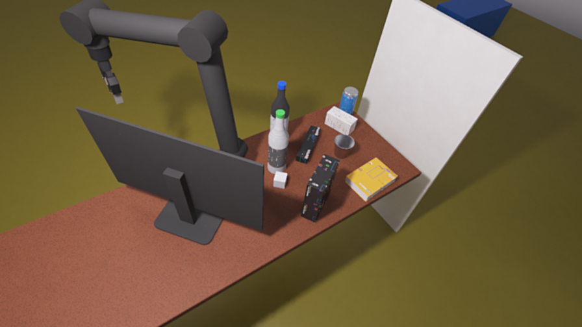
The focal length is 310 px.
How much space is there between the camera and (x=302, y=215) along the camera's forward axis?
117.0 centimetres

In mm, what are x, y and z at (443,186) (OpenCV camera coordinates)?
(1084, 163, 2233)

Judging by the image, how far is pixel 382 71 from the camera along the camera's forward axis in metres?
1.555

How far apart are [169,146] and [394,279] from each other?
1474 millimetres

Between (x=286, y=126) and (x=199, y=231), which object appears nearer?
(x=199, y=231)

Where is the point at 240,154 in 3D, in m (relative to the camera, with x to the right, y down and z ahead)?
(-0.187, -0.035, 1.169)

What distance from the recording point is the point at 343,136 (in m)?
1.370

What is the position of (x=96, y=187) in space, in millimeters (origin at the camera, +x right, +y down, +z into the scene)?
(-1238, 155, 2004)

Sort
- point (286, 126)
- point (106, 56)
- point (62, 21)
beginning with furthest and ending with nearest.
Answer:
point (286, 126) → point (106, 56) → point (62, 21)

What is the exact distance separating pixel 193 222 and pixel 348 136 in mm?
722

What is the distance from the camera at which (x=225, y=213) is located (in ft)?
3.369

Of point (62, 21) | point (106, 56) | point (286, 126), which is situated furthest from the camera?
point (286, 126)

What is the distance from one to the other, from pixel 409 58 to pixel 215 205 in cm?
104.5

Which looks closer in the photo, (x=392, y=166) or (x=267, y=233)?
(x=267, y=233)

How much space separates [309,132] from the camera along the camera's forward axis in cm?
142.0

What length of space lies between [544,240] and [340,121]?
1.653 metres

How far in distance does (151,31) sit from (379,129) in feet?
4.104

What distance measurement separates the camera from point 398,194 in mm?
1810

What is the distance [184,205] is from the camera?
1.024 meters

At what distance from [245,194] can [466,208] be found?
180.5cm

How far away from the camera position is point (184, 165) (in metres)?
0.891

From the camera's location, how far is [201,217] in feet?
3.722
